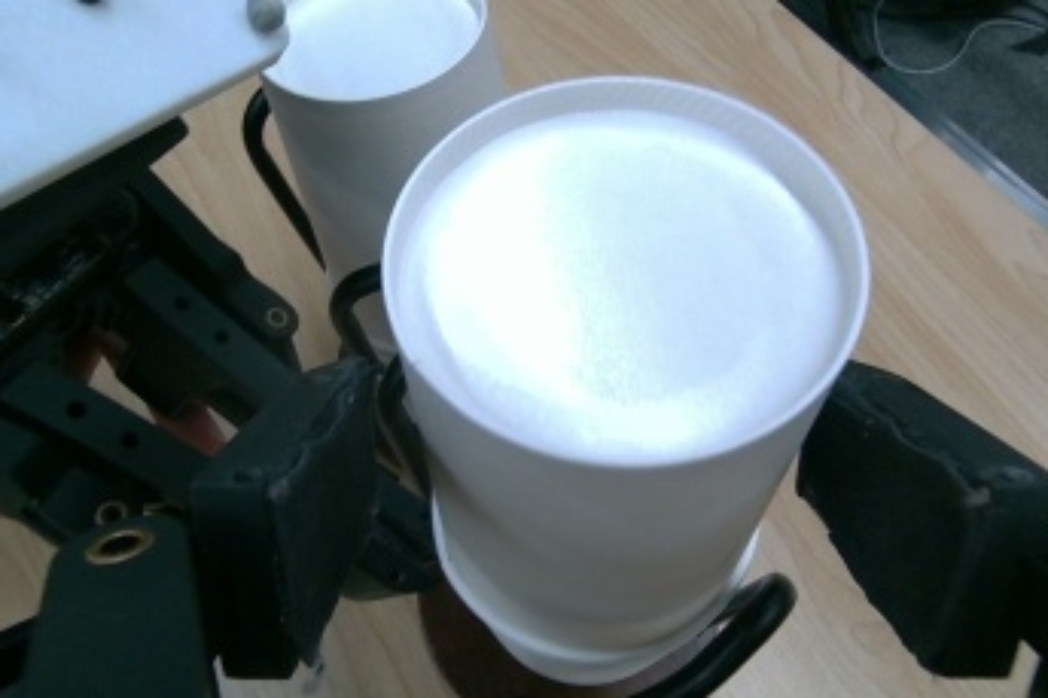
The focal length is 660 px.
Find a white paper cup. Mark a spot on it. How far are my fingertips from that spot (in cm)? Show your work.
Where the fingertips would meet: pixel (586, 403), depth ≈ 11.2 cm
White paper cup: pixel (629, 254), depth ≈ 9.7 cm
Ahead = object depth - fingertip depth = 9.7 - 11.2 = -1.5 cm
Right of the fingertips ≈ 0.5 cm
Down from the fingertips ≈ -2.3 cm
Straight-line distance = √(ahead² + right² + down²) = √((-1.5)² + 0.5² + (-2.3)²) = 2.8 cm
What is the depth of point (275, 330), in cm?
15.1
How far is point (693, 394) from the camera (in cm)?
8.6
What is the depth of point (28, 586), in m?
0.26
